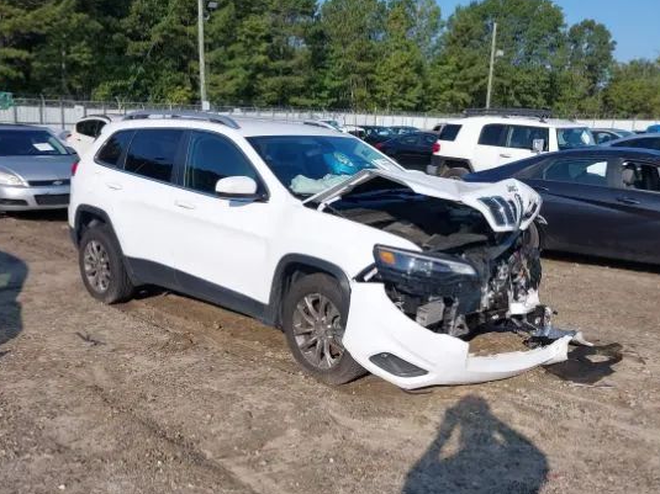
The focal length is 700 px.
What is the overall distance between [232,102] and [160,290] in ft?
165

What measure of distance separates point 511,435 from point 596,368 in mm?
1295

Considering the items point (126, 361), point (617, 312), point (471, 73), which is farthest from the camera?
point (471, 73)

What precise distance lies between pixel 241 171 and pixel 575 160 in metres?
5.08

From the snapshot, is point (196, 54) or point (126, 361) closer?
point (126, 361)

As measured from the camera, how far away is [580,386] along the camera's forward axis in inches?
189

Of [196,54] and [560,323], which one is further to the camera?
[196,54]

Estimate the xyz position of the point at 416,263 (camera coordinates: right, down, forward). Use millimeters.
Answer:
(515, 95, 4145)

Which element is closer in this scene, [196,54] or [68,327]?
[68,327]

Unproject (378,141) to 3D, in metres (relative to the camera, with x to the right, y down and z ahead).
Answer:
(1.96, -4.33, 28.37)

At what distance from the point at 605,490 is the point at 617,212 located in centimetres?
518

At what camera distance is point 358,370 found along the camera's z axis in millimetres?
4580

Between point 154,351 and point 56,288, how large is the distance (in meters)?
2.40

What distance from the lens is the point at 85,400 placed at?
4.60 meters

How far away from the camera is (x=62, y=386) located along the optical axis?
4.84 m

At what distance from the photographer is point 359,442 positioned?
4.03 metres

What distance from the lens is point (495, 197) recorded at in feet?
15.4

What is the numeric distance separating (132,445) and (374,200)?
2.40m

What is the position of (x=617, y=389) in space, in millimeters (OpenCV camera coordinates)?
(1978, 984, 4769)

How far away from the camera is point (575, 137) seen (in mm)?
13829

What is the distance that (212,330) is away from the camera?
19.7 ft

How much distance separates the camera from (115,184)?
21.1ft

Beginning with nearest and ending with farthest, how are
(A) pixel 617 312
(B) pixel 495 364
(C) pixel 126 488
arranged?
(C) pixel 126 488
(B) pixel 495 364
(A) pixel 617 312
